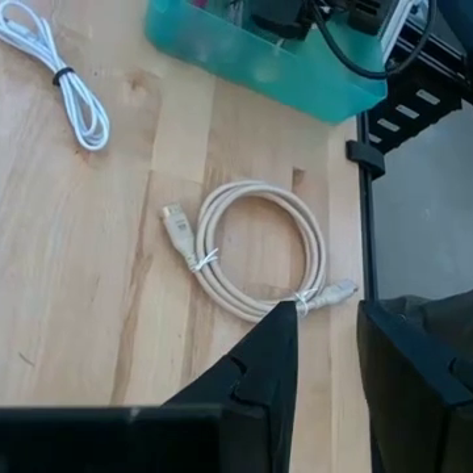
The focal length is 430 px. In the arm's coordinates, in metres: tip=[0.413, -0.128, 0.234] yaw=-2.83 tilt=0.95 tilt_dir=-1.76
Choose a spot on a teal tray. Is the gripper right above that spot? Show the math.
Teal tray: at (296, 72)
Where the gripper would land: (110, 395)
Error right in the image ≈ 0.110 m
Error up in the image ≈ 0.300 m
Image right, in the arm's axes = (cos(yaw), sin(yaw)) = (cos(-2.83), sin(-2.83)) = (-0.952, -0.307)
Image up, in the arm's axes = (-sin(yaw), cos(yaw)) = (0.307, -0.952)
Move = error right × image right + error up × image up = 0.110 × (-0.952, -0.307) + 0.300 × (0.307, -0.952) = (-0.013, -0.319) m
Goal = tip + move = (0.413, -0.128) + (-0.013, -0.319) = (0.400, -0.447) m
Length of the move = √((-0.013)² + (-0.319)²) = 0.319 m
Lined up (within 0.02 m)? 0.319 ≥ 0.02, so no
